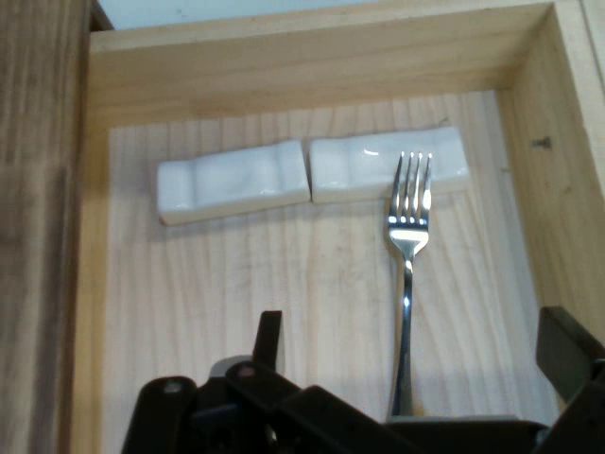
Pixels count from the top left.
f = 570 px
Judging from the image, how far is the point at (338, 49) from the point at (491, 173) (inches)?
5.4
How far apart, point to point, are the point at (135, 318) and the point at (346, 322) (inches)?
5.6
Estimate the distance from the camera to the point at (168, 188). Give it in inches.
15.6
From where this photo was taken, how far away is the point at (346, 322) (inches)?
14.9
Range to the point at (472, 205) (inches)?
15.5
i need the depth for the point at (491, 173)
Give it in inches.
15.7
